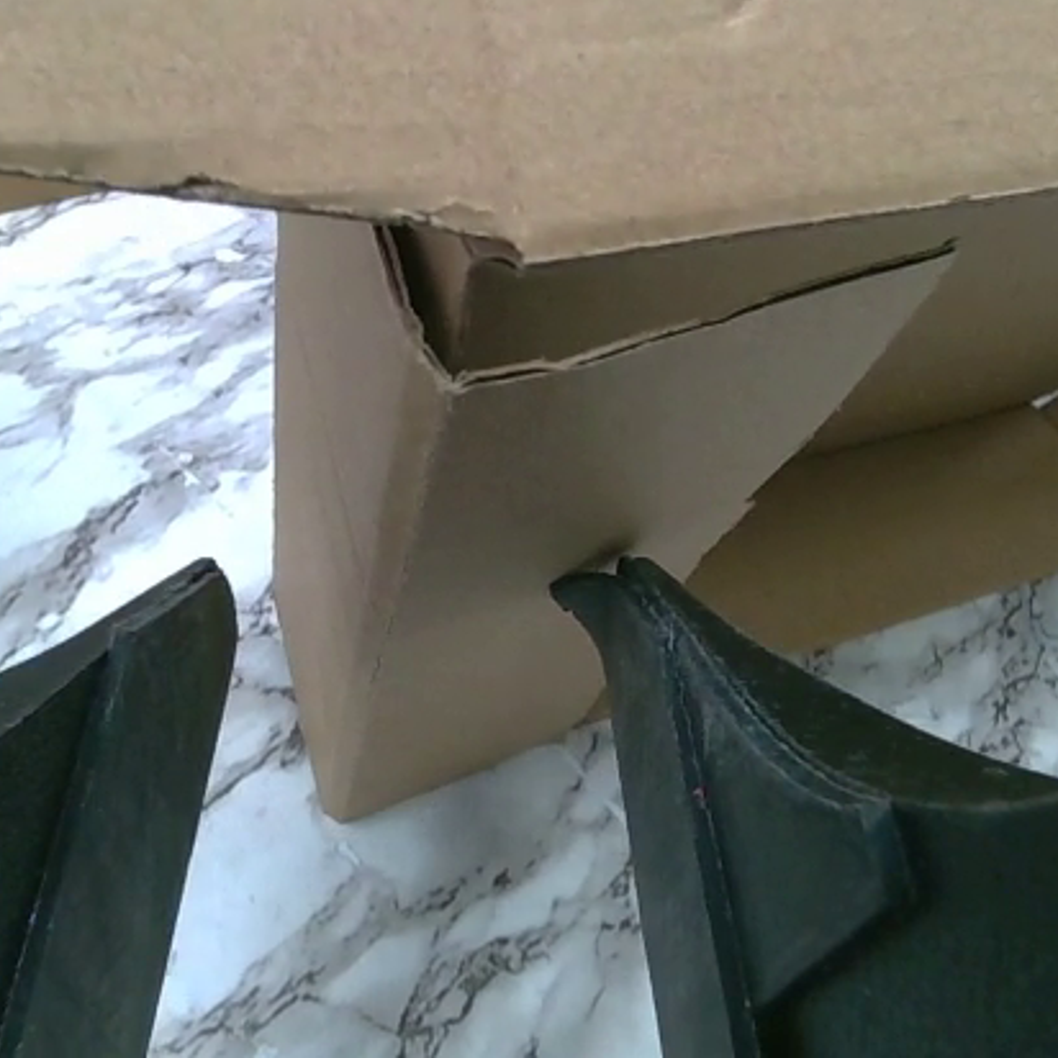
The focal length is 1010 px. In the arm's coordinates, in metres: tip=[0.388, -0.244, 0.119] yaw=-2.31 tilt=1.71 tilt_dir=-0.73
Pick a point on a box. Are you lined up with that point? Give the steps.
Box: at (833, 50)
Spot straight below the gripper: (414, 674)
Gap right in the picture ~ 0.034 m
Gap up in the picture ~ -0.014 m (measured parallel to the ground, though from here the point appears above the landing spot)
Picture right, in the arm's axes = (cos(yaw), sin(yaw)) = (cos(-2.31), sin(-2.31)) = (-0.674, -0.739)
Picture up, in the arm's axes = (-sin(yaw), cos(yaw)) = (0.739, -0.674)
Move = gap right * picture right + gap up * picture up = 0.034 * (-0.674, -0.739) + (-0.014) * (0.739, -0.674) = (-0.033, -0.016) m
New position = tip + move = (0.388, -0.244) + (-0.033, -0.016) = (0.355, -0.260) m
Distance to move = sqrt((-0.033)**2 + (-0.016)**2) = 0.037 m
Lined up (within 0.02 m)? 0.037 >= 0.02, so no
